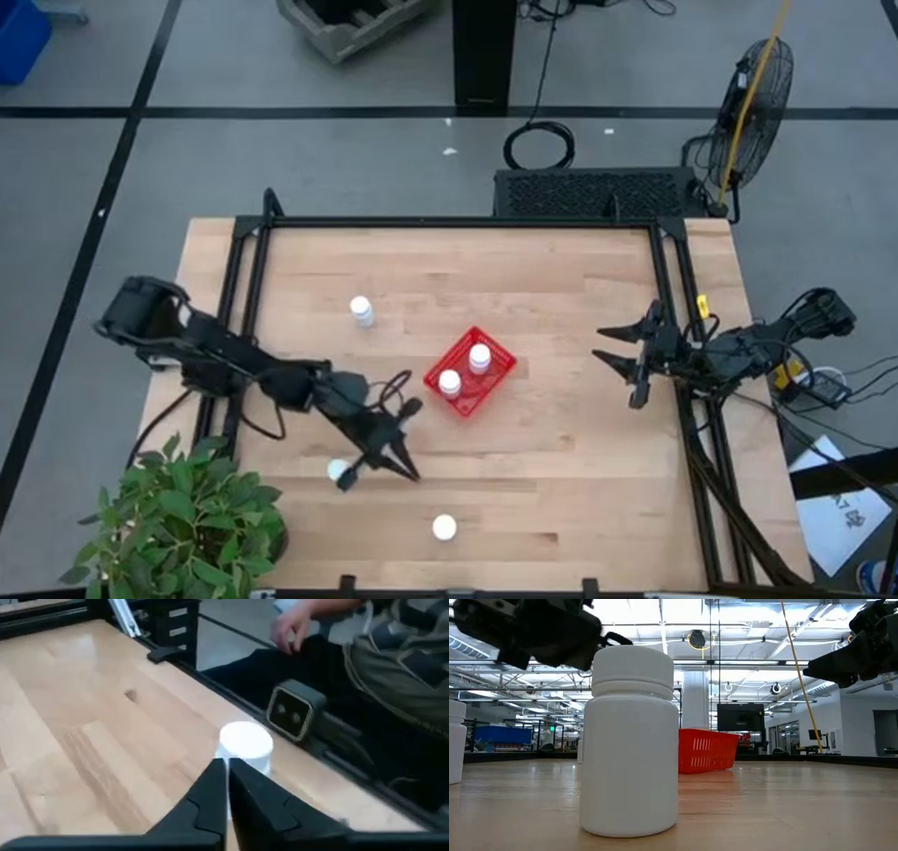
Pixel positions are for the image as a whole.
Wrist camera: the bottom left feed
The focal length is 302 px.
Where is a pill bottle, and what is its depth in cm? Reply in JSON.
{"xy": [247, 746], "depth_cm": 19.7}
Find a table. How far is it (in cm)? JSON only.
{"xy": [18, 721], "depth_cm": 31.6}
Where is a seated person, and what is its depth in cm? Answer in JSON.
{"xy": [417, 647], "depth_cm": 62.6}
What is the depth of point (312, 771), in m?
0.274
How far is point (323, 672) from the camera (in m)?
0.740
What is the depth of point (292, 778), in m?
0.268
